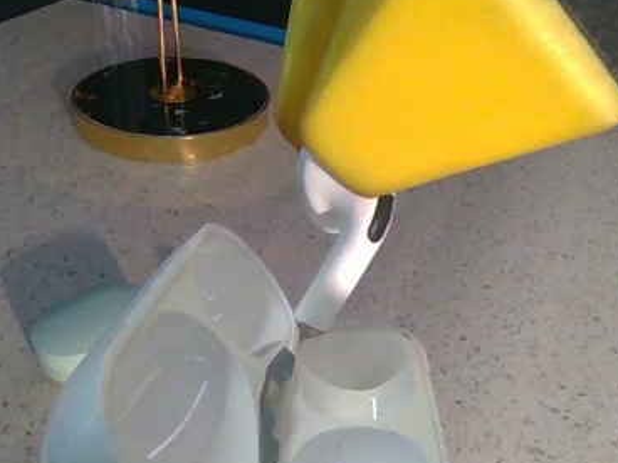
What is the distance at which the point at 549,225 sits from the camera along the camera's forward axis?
0.448 meters

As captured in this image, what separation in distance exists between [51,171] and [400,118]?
1.426ft

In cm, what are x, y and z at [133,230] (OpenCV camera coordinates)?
(-11.0, 0.0, 42.0)

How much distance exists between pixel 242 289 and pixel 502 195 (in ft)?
1.372

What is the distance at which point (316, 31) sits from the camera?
4.17 inches

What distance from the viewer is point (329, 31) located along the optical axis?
10.3cm

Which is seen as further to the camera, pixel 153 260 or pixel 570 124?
pixel 153 260

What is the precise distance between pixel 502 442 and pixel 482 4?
268 mm

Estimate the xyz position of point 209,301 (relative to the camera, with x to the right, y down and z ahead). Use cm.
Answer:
(-1.2, 0.8, 7.9)

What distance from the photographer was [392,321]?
1.185 ft

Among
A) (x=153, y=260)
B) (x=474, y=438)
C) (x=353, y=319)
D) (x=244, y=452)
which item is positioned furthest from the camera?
(x=153, y=260)

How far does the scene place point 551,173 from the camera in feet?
1.669

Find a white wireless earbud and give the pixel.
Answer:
[346, 265]

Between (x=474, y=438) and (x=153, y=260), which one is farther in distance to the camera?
(x=153, y=260)

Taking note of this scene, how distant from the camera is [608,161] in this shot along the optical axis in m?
0.534

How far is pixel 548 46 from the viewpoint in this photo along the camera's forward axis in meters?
0.072

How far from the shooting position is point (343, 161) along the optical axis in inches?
3.56

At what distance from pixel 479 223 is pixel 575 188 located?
0.101 metres
